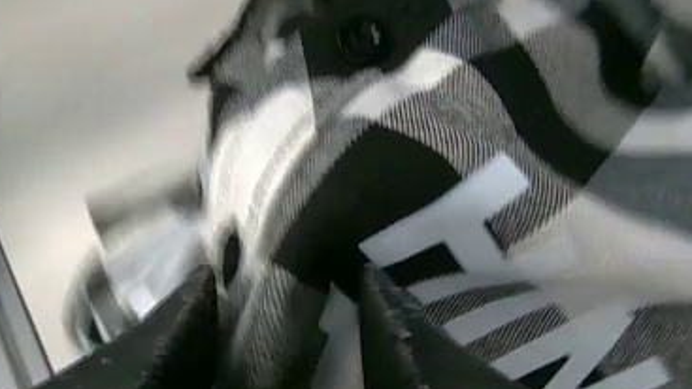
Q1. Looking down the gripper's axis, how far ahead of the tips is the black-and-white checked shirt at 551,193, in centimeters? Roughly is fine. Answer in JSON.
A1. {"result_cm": 1}

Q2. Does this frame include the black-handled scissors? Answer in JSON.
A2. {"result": false}

